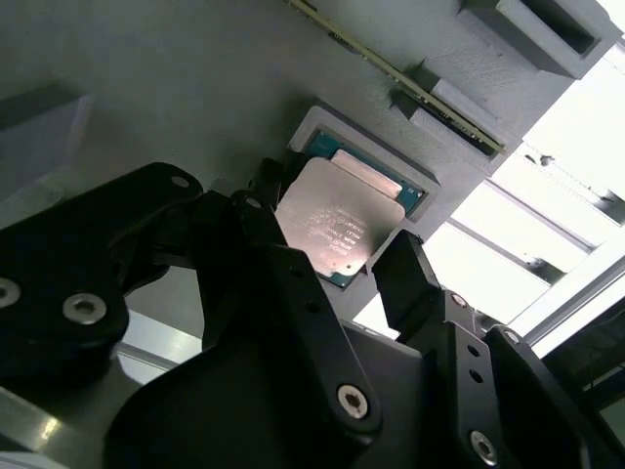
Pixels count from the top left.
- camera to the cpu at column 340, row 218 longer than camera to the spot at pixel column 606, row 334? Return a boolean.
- False
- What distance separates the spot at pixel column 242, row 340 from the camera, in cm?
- 7.5 centimeters.
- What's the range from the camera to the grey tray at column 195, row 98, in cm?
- 13.8 centimeters.
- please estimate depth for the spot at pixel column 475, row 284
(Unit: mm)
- 190 millimeters.
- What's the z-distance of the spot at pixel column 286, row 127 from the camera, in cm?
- 14.3 centimeters.
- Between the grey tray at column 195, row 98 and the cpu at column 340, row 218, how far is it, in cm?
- 6.8 centimeters.
